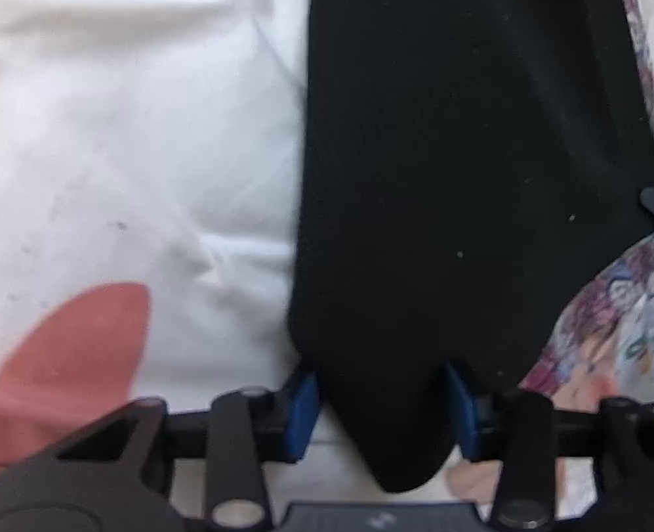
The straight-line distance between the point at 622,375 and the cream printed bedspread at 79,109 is 46 cm.
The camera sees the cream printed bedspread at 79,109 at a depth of 10 cm.
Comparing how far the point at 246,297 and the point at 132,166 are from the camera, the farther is the point at 246,297.
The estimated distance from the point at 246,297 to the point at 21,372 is 7 cm.
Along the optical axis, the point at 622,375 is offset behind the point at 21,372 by 27 cm.
